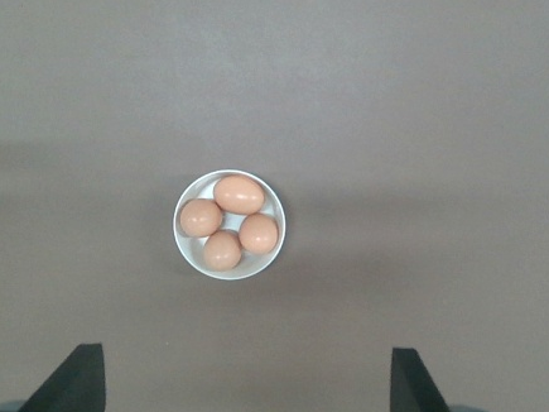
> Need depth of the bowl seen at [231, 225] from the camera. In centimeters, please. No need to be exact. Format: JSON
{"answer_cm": 56}
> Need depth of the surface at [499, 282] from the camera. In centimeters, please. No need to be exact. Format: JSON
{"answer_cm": 58}
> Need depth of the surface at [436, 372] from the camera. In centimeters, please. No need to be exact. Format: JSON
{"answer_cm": 60}
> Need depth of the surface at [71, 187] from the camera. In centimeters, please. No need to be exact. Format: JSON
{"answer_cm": 57}
